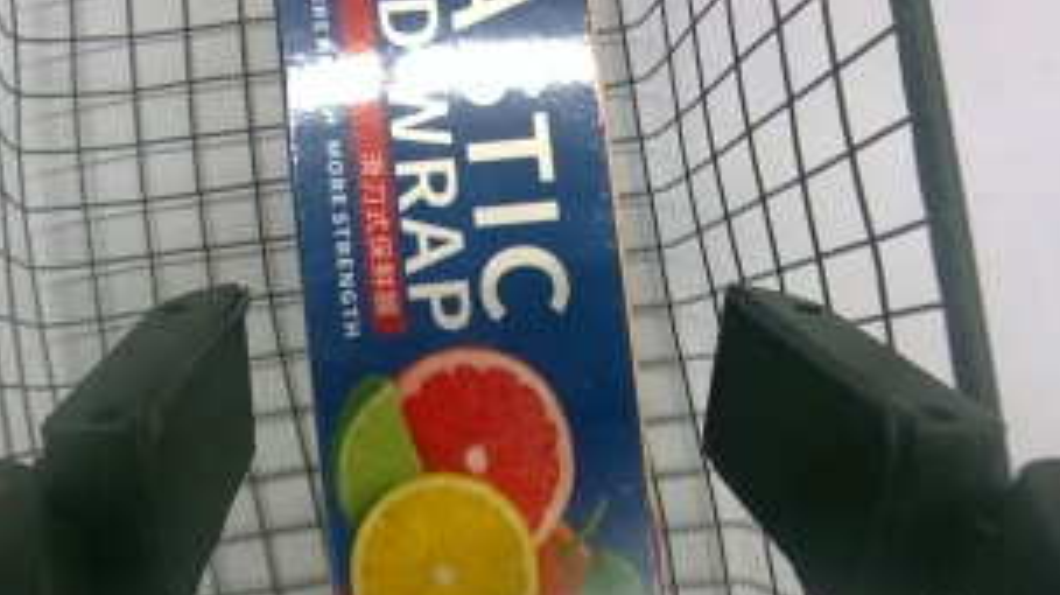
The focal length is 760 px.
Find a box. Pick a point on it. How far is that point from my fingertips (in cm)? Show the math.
Where the fingertips would meet: pixel (464, 328), depth: about 10.8 cm
Box: pixel (495, 551), depth: about 11.7 cm
Ahead = object depth - fingertip depth = 11.7 - 10.8 = 0.9 cm
Right of the fingertips: about 0.5 cm
Down from the fingertips: about 3.4 cm
Straight-line distance = sqrt(ahead^2 + right^2 + down^2) = sqrt(0.9^2 + 0.5^2 + 3.4^2) = 3.6 cm
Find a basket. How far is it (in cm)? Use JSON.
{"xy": [47, 75], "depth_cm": 17.5}
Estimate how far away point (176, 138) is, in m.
0.17
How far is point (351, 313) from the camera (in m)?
0.12
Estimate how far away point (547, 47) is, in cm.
12.1
